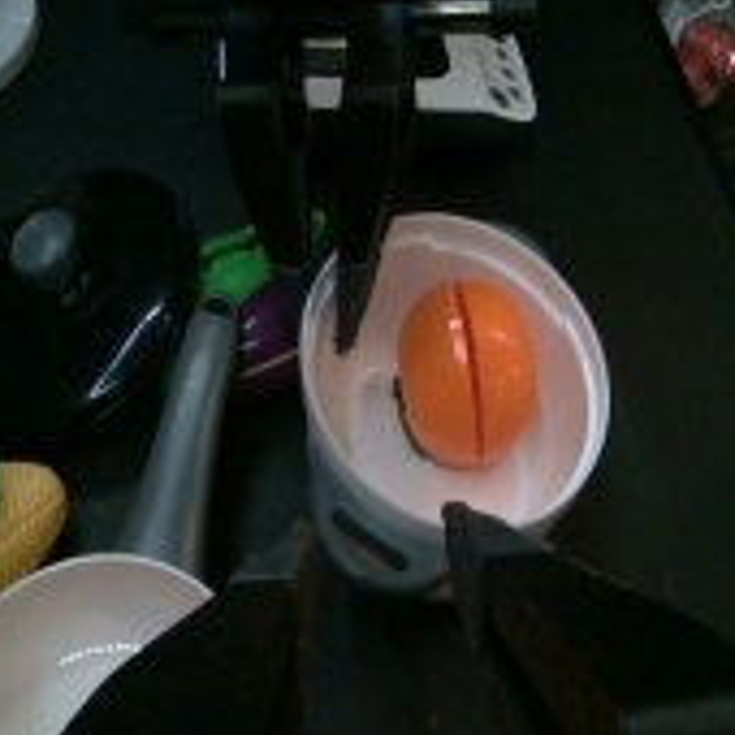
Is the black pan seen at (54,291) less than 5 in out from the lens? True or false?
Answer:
False.
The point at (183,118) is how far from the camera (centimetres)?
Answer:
41.0
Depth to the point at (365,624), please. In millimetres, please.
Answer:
275
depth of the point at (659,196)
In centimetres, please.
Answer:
42.7
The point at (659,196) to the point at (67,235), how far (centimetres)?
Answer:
34.0
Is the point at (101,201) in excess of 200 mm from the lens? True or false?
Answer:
True.
